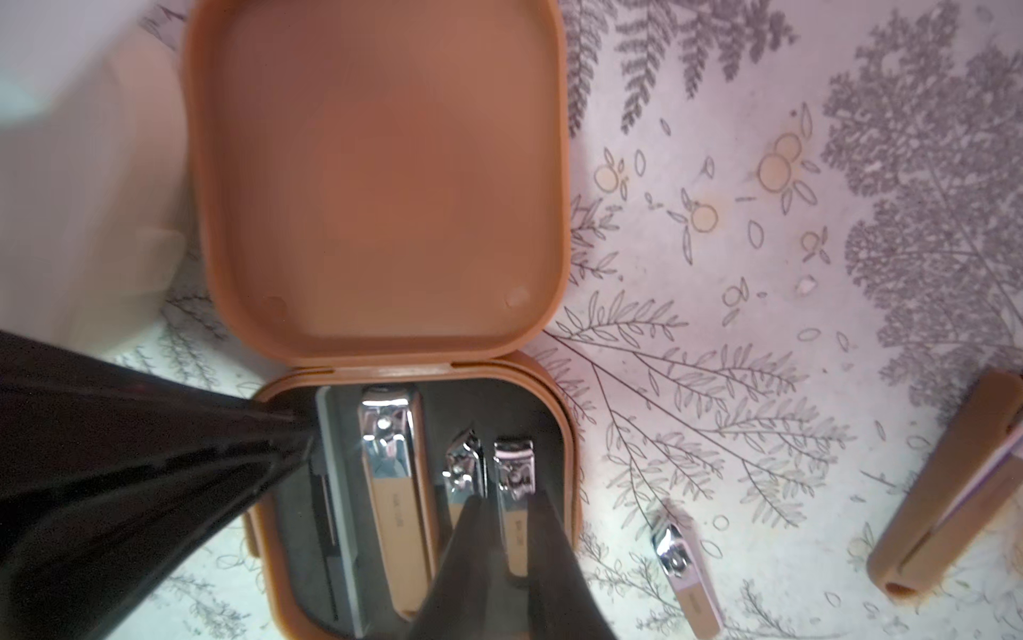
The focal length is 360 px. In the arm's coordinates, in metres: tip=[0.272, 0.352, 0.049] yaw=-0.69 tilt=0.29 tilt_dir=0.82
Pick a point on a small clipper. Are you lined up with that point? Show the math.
Small clipper: pixel (513, 452)
Spot straight below the gripper: (506, 467)
Error right in the picture ≈ 0.002 m
Error up in the picture ≈ 0.004 m
Picture right, in the arm's axes = (cos(yaw), sin(yaw)) = (cos(-0.69), sin(-0.69)) = (0.771, -0.637)
Picture up, in the arm's axes = (-sin(yaw), cos(yaw)) = (0.637, 0.771)
Move = error right × picture right + error up × picture up = 0.002 × (0.771, -0.637) + 0.004 × (0.637, 0.771) = (0.004, 0.002) m
Goal = tip + move = (0.272, 0.352) + (0.004, 0.002) = (0.276, 0.354) m
Length of the move = √(0.004² + 0.002²) = 0.004 m
Lined up (within 0.02 m)? 0.004 < 0.02, so yes
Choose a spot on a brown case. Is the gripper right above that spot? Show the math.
Brown case: pixel (378, 129)
Spot straight below the gripper: (506, 467)
Error right in the picture ≈ -0.040 m
Error up in the picture ≈ 0.099 m
Picture right, in the arm's axes = (cos(yaw), sin(yaw)) = (cos(-0.69), sin(-0.69)) = (0.771, -0.637)
Picture up, in the arm's axes = (-sin(yaw), cos(yaw)) = (0.637, 0.771)
Move = error right × picture right + error up × picture up = -0.040 × (0.771, -0.637) + 0.099 × (0.637, 0.771) = (0.032, 0.102) m
Goal = tip + move = (0.272, 0.352) + (0.032, 0.102) = (0.304, 0.454) m
Length of the move = √(0.032² + 0.102²) = 0.107 m
Lined up (within 0.02 m)? 0.107 ≥ 0.02, so no
